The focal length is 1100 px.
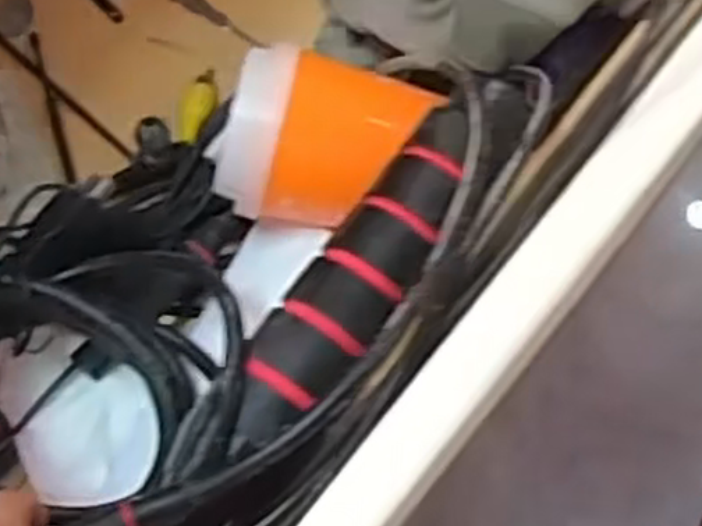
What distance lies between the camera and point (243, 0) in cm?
48.6

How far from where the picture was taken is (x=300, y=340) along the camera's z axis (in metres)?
0.308

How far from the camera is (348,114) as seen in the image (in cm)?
35.3

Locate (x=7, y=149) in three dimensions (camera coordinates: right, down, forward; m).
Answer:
(-0.134, -0.044, 0.423)

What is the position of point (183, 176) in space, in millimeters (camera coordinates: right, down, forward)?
(-62, -32, 405)

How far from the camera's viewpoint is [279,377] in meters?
0.297

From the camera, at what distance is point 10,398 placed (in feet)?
1.208

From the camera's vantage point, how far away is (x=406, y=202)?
32.0 centimetres

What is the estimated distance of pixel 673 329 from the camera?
2.372 ft

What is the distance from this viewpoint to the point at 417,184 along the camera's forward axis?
32.0cm

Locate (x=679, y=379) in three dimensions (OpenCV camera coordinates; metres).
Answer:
(0.211, 0.075, 0.717)

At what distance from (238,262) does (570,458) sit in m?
0.392

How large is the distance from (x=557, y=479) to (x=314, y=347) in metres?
0.442

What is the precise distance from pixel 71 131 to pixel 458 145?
0.598ft

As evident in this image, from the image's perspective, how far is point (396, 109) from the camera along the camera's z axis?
0.356m
